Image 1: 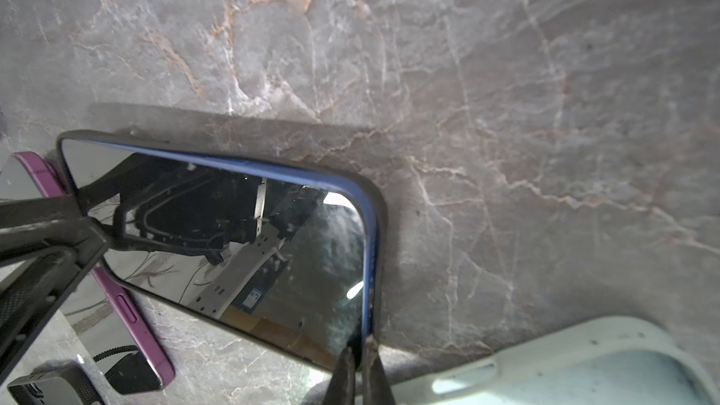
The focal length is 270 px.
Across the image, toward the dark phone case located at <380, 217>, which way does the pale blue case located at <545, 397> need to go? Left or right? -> left
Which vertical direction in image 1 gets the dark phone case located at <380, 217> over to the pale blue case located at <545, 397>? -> down
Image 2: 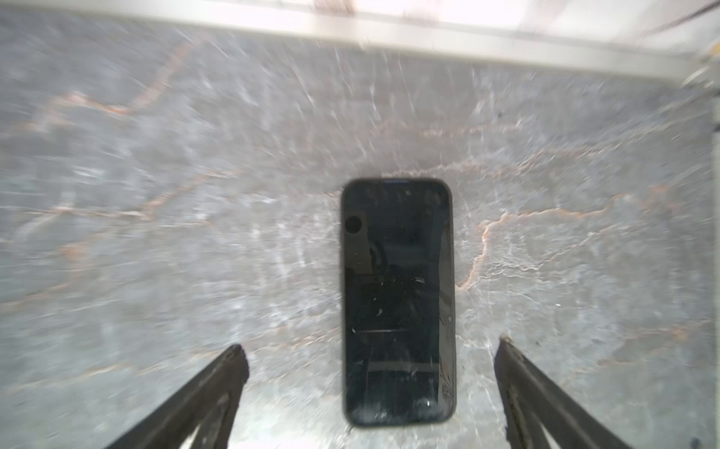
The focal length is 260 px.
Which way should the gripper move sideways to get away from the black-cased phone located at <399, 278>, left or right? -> left
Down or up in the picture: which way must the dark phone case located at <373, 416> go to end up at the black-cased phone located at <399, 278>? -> up
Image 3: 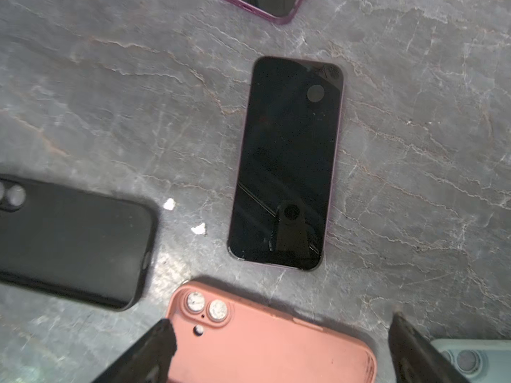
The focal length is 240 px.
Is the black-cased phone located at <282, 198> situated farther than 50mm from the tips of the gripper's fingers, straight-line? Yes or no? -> yes
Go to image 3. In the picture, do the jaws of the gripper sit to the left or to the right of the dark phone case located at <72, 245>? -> right
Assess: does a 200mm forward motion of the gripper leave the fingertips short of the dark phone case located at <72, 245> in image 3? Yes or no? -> no
